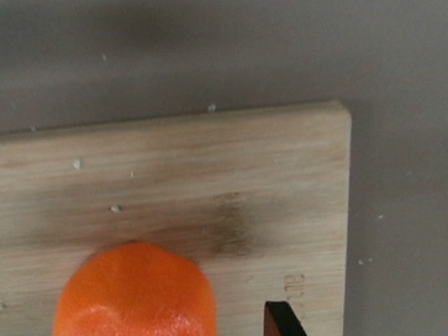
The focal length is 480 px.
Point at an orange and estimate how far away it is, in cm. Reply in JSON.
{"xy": [136, 327], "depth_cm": 18.0}
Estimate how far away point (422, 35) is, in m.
0.21
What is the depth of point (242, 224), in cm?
22.5
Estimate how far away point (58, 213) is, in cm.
22.2
